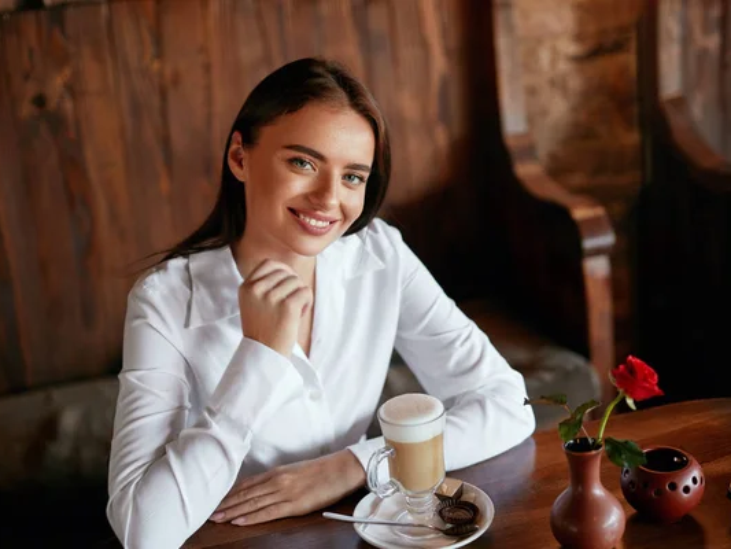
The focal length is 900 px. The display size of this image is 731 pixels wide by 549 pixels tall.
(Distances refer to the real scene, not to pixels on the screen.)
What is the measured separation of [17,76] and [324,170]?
115cm

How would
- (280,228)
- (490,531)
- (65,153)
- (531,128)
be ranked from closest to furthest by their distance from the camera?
1. (490,531)
2. (280,228)
3. (65,153)
4. (531,128)

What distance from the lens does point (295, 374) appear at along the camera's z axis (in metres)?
1.33

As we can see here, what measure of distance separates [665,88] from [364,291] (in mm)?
1472

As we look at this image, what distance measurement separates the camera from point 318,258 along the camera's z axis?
1591mm

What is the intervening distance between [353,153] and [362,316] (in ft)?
1.10

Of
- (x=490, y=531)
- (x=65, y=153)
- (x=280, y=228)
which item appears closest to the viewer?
(x=490, y=531)

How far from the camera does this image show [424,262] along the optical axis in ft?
8.46

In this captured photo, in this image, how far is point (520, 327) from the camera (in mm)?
2353

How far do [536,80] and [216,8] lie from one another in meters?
1.01

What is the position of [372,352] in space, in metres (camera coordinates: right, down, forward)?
(0.01, 0.14, 1.61)

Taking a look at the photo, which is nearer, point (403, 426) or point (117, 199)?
point (403, 426)

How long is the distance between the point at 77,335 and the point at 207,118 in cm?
66

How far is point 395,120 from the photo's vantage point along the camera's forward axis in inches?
97.9

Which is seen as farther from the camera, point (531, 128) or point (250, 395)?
point (531, 128)

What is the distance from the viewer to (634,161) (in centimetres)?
279

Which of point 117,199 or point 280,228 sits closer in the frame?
point 280,228

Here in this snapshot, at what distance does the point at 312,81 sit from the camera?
1410 mm

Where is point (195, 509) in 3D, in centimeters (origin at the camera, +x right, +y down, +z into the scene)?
(-22, 31, 118)

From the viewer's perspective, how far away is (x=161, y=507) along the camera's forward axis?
3.87ft

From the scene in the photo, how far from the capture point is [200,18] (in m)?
2.28

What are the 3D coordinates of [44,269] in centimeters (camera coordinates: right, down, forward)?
(-81, -1, 228)

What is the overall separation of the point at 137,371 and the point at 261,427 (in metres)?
0.23
